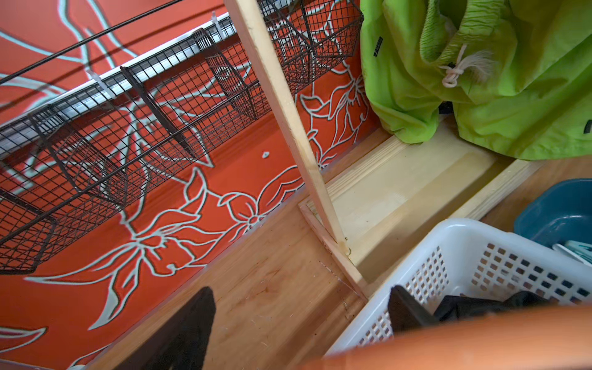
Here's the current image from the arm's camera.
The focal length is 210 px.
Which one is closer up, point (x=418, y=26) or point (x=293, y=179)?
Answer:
Point (x=418, y=26).
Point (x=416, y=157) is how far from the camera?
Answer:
Approximately 19.9 inches.
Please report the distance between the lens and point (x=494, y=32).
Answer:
Approximately 11.5 inches.
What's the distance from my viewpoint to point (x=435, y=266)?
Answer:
Approximately 11.0 inches.
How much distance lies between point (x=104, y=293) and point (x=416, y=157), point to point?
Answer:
Approximately 29.3 inches.
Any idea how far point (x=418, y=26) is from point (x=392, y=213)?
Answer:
Approximately 12.9 inches.
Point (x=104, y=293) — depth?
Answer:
Approximately 16.9 inches.
